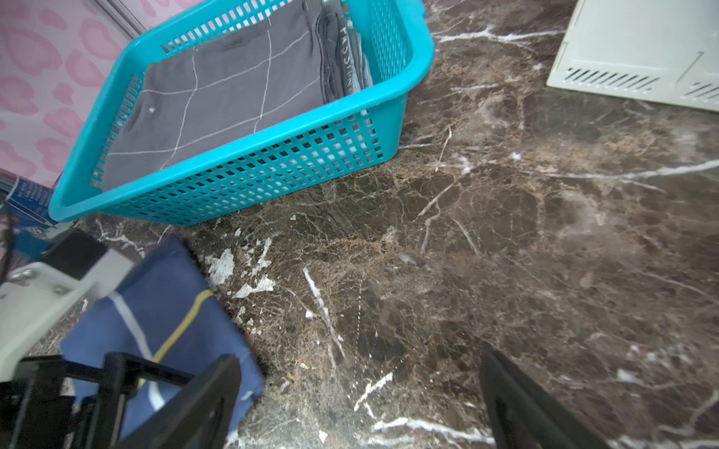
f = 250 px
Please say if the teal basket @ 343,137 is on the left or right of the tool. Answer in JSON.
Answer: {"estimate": "left"}
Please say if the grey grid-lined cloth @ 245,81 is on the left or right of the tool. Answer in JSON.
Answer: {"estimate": "left"}
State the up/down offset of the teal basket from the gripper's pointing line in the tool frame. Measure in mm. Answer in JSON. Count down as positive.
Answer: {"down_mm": -55}
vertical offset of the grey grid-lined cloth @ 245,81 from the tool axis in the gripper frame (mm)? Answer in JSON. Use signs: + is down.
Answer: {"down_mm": -96}
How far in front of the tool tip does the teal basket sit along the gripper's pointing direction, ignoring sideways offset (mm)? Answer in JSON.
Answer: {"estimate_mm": 153}
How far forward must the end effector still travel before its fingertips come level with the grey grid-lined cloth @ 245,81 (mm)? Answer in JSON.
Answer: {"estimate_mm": 244}
